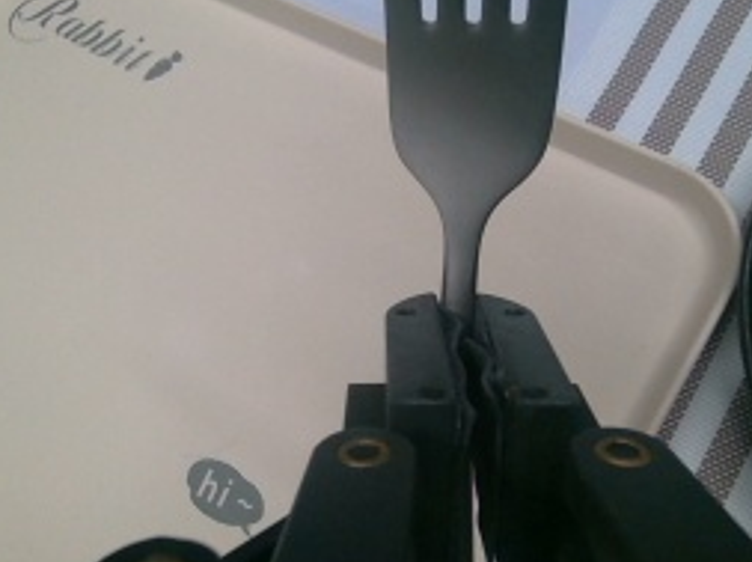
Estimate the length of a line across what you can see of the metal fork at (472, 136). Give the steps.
Real size ≈ 2.3 cm
Opposite edges: (393, 136), (548, 136)
Size in pixels = 548 − 393 = 155 px
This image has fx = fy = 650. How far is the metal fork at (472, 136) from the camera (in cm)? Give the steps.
Distance from the camera = focal length × real size ÷ size in pixels = 650 × 2.3 ÷ 155 = 9.6 cm
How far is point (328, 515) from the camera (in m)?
0.061
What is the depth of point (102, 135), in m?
0.287
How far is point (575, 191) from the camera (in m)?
0.240
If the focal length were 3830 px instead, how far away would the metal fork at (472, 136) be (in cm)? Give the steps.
Distance from the camera = focal length × real size ÷ size in pixels = 3830 × 2.3 ÷ 155 = 56.8 cm
